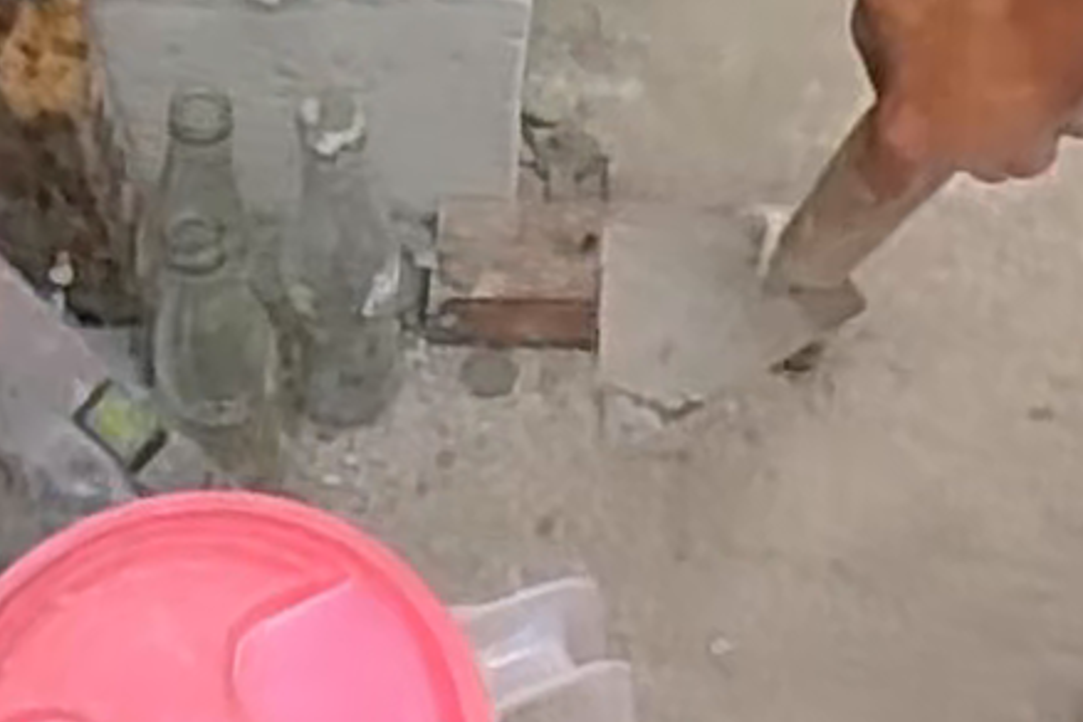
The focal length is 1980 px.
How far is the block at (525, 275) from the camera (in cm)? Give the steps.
Edges: (429, 276), (599, 276)
Real size ~ 8.8 cm
Size in the image = 599 - 429 = 170 px
Distance from the camera = focal length * real size / size in the image = 1980 * 8.8 / 170 = 102.5 cm
